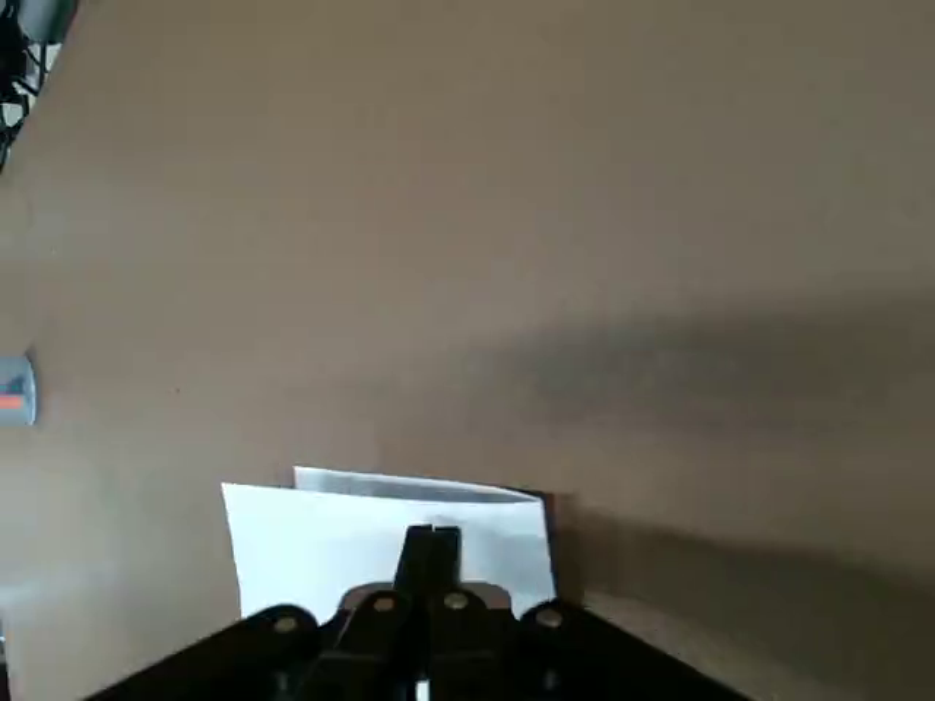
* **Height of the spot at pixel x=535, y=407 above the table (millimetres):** 0
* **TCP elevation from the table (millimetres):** 32
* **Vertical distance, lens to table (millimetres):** 137
